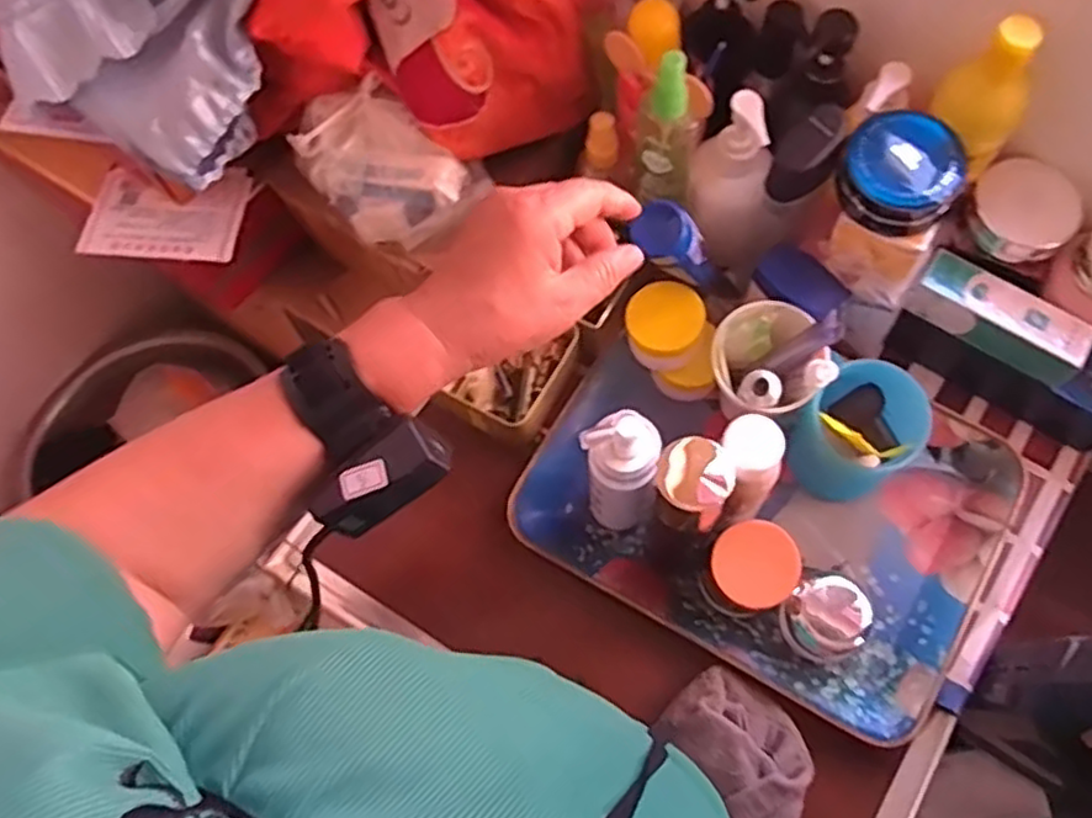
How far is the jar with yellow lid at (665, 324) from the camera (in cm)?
58.7
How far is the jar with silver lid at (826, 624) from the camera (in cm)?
55.0
